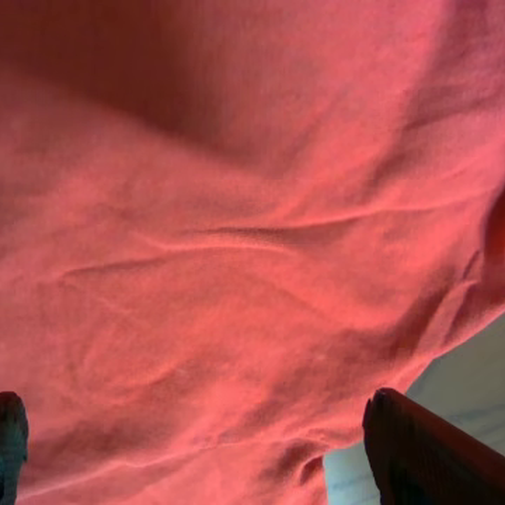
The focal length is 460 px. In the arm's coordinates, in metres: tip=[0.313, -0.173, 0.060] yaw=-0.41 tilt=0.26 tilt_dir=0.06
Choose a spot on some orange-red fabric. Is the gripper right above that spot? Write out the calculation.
Orange-red fabric: at (163, 215)
Where the gripper would land: (146, 282)
Offset right in the image ≈ 0.006 m
Offset up in the image ≈ 0.024 m
Image right, in the arm's axes = (cos(yaw), sin(yaw)) = (cos(-0.41), sin(-0.41)) = (0.917, -0.399)
Image up, in the arm's axes = (-sin(yaw), cos(yaw)) = (0.399, 0.917)
Move = offset right × image right + offset up × image up = 0.006 × (0.917, -0.399) + 0.024 × (0.399, 0.917) = (0.015, 0.020) m
Goal = tip + move = (0.313, -0.173) + (0.015, 0.020) = (0.328, -0.153) m
Length of the move = √(0.015² + 0.020²) = 0.025 m
Lined up (within 0.02 m)? 0.025 ≥ 0.02, so no
